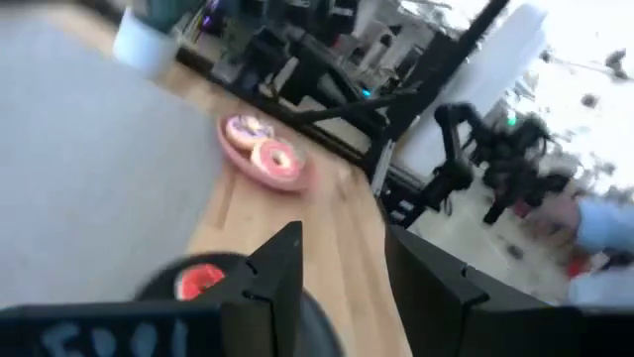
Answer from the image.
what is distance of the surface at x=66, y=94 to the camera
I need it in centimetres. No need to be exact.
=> 39 cm
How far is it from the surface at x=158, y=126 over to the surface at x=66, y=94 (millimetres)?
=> 107 mm
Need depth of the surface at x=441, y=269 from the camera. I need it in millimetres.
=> 74 mm
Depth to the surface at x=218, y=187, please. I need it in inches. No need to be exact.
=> 16 in
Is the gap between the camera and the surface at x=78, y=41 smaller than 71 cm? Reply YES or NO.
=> YES
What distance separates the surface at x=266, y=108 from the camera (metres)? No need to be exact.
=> 0.79 m
